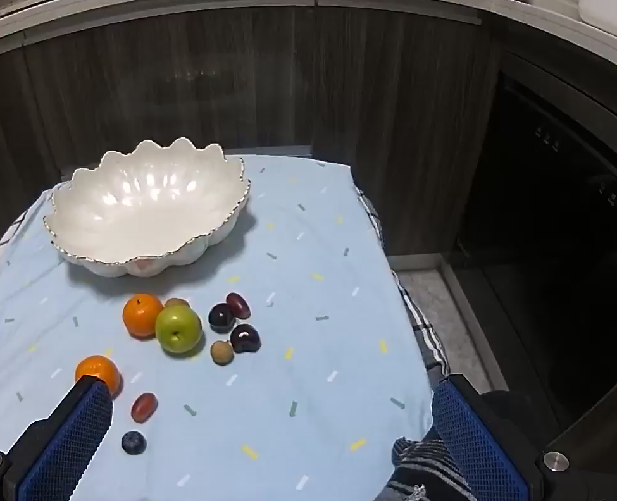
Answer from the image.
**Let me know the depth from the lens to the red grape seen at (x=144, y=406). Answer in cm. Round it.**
31 centimetres.

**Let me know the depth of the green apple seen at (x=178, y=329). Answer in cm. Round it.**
35 centimetres.

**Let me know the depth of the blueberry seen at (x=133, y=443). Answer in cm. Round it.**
28 centimetres.

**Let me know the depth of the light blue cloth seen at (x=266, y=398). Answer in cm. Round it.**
34 centimetres.

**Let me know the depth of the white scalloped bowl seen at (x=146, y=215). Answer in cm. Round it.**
54 centimetres.

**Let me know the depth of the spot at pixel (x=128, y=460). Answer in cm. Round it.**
28 centimetres.

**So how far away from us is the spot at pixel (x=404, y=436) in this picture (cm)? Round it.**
31 centimetres.

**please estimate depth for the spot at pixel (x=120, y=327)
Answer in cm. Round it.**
39 centimetres.

